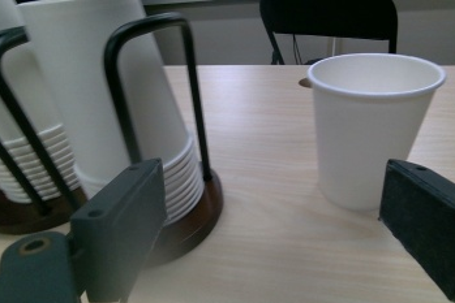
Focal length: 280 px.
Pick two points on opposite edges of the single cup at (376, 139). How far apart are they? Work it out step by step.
Actual size ≈ 10.7 cm
Endpoints: (376, 53), (376, 208)
Size in the image = 208 - 53 = 155 px
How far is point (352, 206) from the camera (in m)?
0.20
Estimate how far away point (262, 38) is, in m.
1.50
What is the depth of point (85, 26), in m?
0.12
